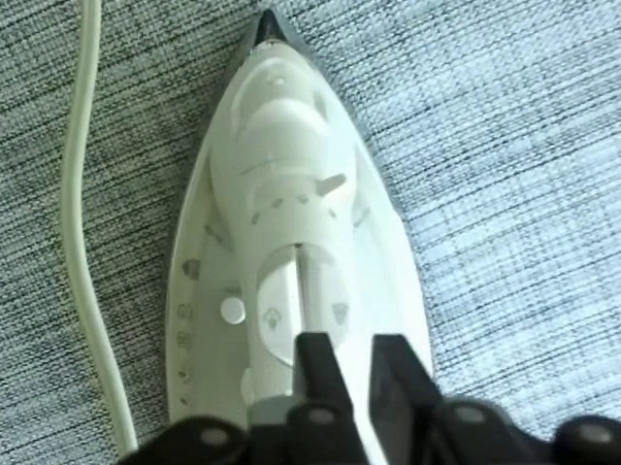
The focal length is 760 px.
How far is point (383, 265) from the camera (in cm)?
28.4
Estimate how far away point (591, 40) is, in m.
0.31
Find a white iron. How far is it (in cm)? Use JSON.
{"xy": [292, 257], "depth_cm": 21.5}
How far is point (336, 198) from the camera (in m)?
0.24
